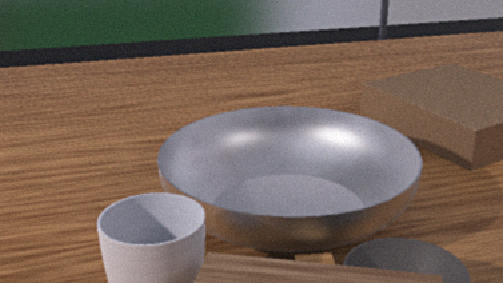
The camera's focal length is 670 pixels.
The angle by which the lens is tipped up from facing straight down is 67 degrees.
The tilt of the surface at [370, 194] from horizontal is 28 degrees.
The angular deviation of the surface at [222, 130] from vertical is 14 degrees.
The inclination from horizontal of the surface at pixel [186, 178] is 44 degrees.
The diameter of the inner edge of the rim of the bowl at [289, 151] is 24.5 cm.
